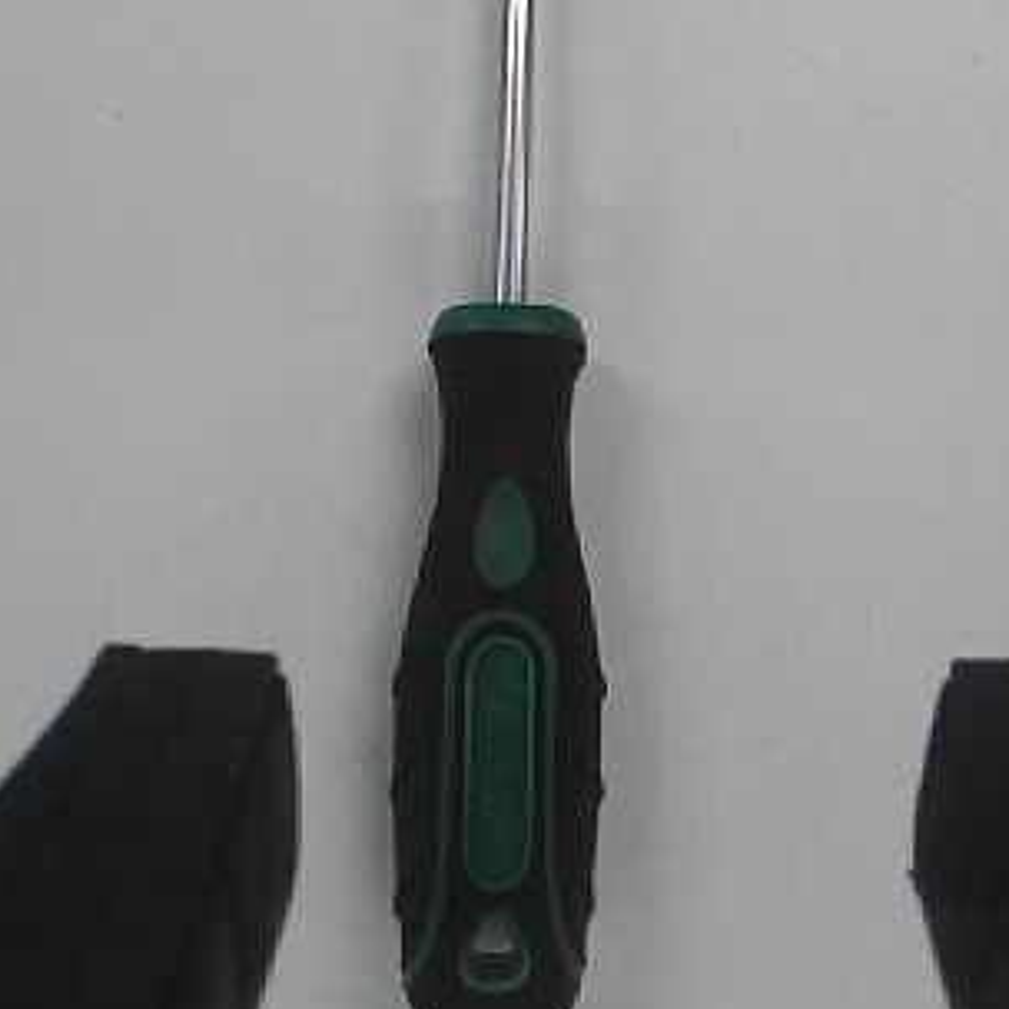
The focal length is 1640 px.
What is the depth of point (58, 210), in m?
0.28
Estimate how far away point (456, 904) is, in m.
0.25
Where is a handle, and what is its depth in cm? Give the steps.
Location: (499, 688)
Opposite edges: (400, 673), (602, 679)
Size in the image = √((602 - 400)² + (679 - 673)²) = 202 px
Actual size ≈ 3.2 cm
Depth = focal length · actual size / size in the image = 1640 · 3.2 / 202 = 26.0 cm
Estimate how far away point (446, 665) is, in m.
0.26
